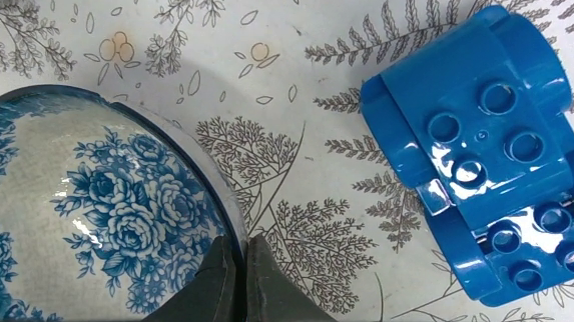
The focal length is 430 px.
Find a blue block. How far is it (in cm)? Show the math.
Location: (501, 208)
Endpoints: (433, 41), (572, 278)
Size in the image = sqrt((572 - 433)**2 + (278 - 41)**2) = 275 px
True size ~ 9.4 cm
Distance from the camera = focal length * true size / size in the image = 430 * 9.4 / 275 = 14.7 cm
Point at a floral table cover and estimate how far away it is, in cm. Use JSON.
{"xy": [298, 68], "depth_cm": 17.4}
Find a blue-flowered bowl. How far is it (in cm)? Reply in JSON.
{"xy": [86, 208], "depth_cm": 18.2}
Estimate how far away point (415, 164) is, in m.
0.14
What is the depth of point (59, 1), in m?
0.20
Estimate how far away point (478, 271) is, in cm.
14.7
